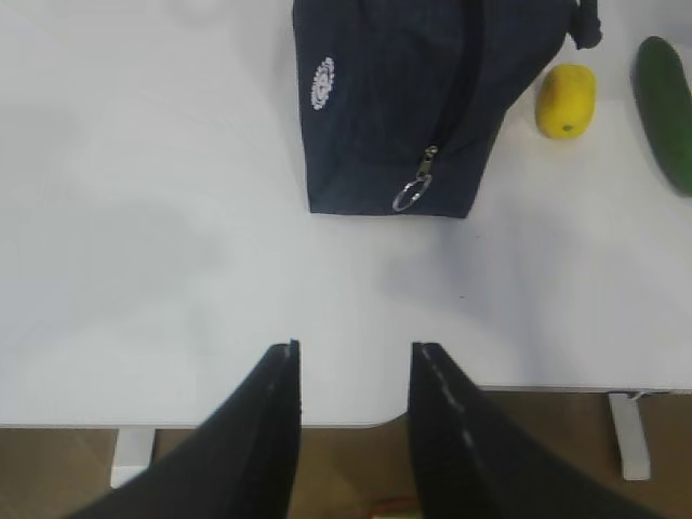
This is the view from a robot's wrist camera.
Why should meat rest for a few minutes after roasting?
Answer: Resting helps the meat hold on to its juices when it is sliced.
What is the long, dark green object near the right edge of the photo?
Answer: It looks like a cucumber.
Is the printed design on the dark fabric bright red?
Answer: No, the design is white.
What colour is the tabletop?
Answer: The tabletop is white.
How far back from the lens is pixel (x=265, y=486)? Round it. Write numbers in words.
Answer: Eight centimetres.
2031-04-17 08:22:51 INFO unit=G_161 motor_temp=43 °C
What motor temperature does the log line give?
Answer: 43 °C
